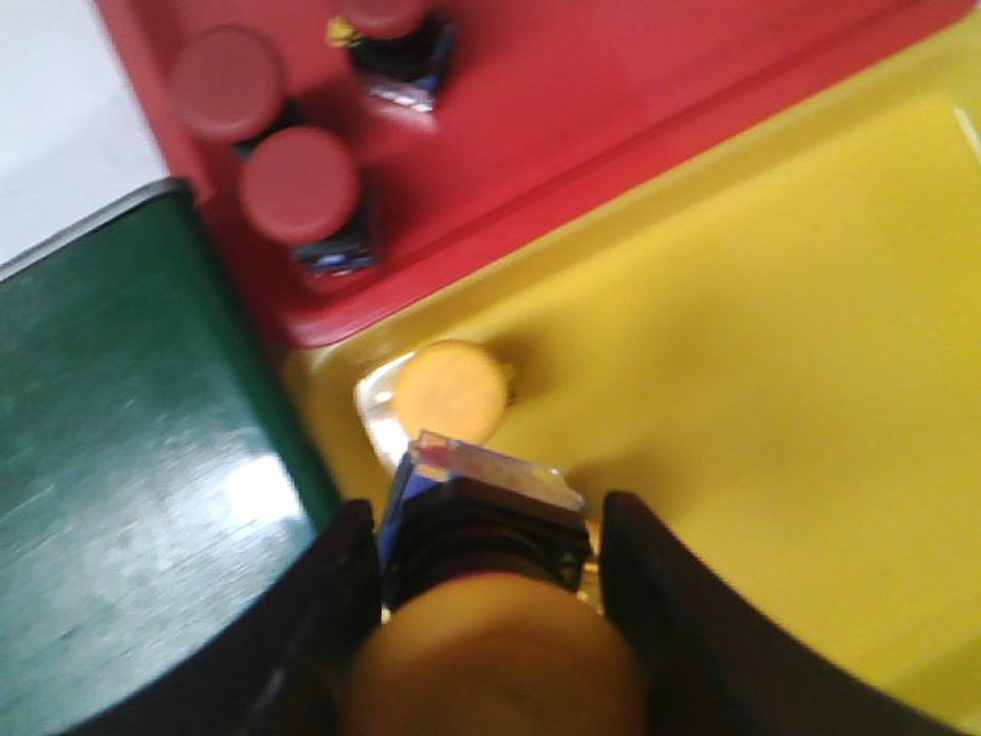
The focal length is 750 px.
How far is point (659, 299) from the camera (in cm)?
32.3
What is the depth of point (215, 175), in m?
0.30
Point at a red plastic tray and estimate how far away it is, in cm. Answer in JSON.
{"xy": [570, 100], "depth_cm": 32.8}
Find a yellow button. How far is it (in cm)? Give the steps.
Location: (451, 387)
Endpoints: (395, 386), (507, 394)
Size in the image = √((507 − 395)² + (394 − 386)²) = 112 px
True size ≈ 3.7 cm
Distance = focal length × true size ÷ size in the image = 750 × 3.7 ÷ 112 = 24.8 cm
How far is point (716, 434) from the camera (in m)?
0.32
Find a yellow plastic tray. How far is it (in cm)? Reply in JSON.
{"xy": [741, 345], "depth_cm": 32.0}
